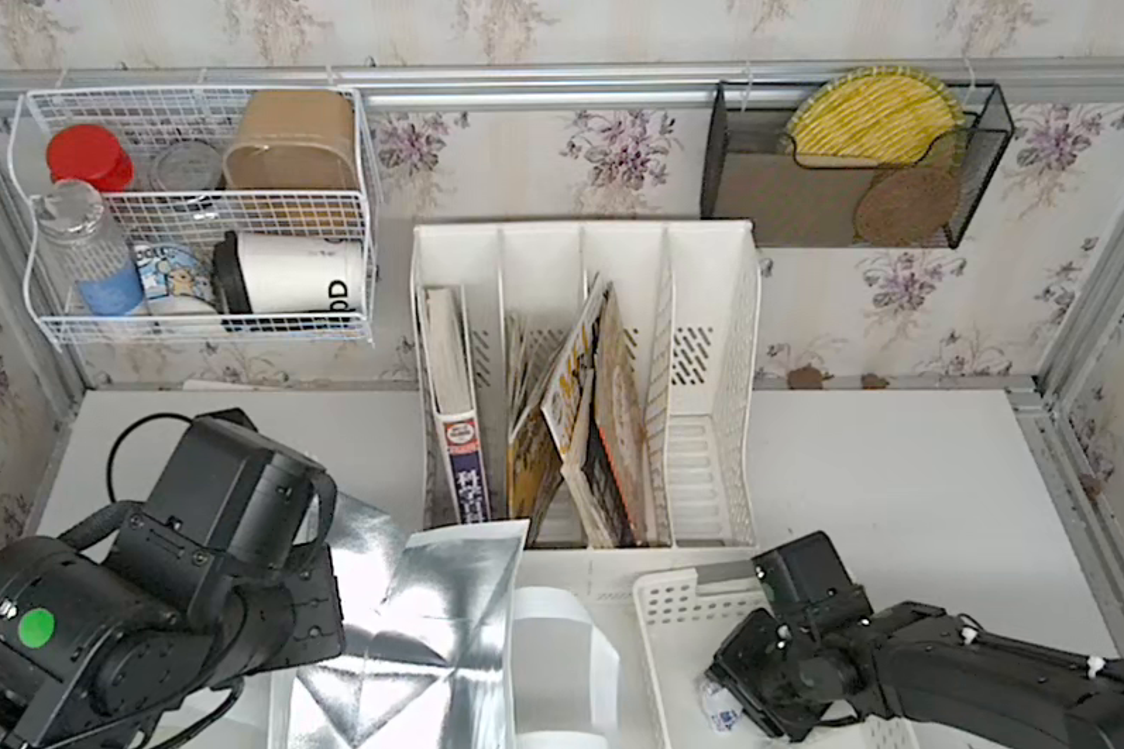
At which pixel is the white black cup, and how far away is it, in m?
(258, 272), 0.951 m
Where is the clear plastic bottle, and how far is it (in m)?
(98, 264), 0.929 m
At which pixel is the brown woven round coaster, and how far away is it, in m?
(913, 203), 0.983 m
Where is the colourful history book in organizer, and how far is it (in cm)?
(618, 491), 95.4 cm
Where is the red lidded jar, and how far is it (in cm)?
(89, 153), 93.1 cm
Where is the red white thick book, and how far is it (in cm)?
(459, 419), 86.3 cm
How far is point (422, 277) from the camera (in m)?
1.021
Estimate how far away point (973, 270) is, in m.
1.158
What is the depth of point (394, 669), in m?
0.941
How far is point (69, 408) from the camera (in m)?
1.243
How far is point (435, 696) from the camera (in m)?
0.933
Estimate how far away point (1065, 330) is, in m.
1.207
